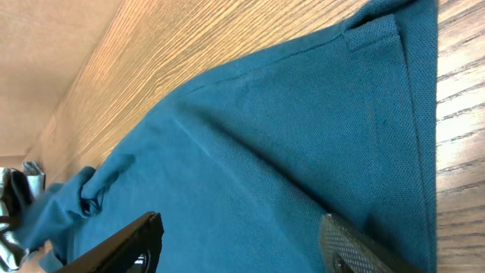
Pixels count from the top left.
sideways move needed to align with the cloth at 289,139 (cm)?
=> About 3.3 centimetres to the right.
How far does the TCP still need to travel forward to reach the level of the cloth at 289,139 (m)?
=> The cloth at 289,139: 0.082 metres.
